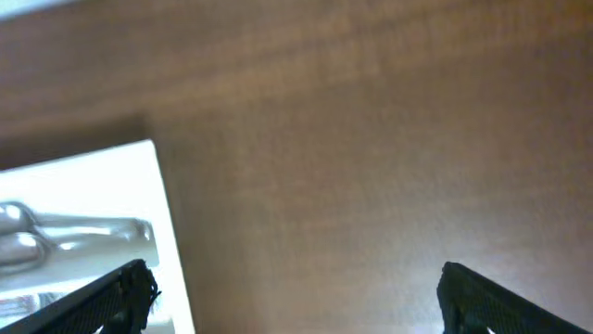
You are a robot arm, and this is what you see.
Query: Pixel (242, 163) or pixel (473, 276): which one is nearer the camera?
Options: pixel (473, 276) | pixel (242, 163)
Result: pixel (473, 276)
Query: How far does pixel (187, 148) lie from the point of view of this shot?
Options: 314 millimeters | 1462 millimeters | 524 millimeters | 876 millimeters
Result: 314 millimeters
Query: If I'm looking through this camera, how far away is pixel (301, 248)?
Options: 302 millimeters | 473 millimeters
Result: 302 millimeters
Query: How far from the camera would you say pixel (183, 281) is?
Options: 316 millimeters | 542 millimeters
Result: 316 millimeters
